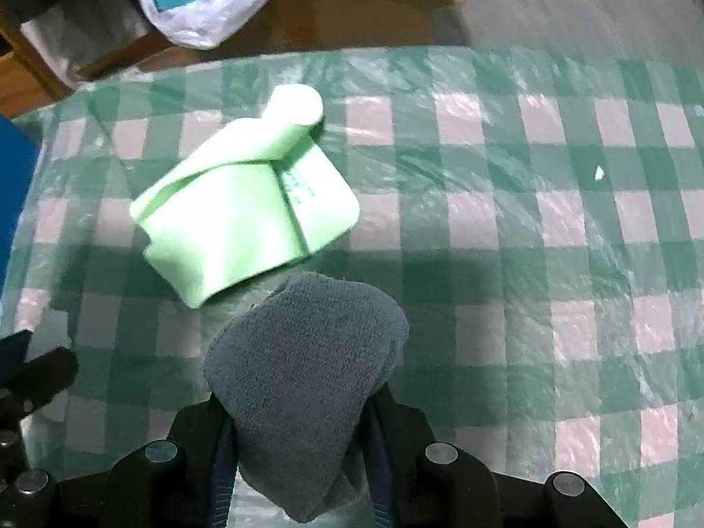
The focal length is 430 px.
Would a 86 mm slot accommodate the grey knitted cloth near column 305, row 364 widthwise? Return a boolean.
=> True
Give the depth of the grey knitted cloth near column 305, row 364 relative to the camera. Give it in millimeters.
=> ~98 mm
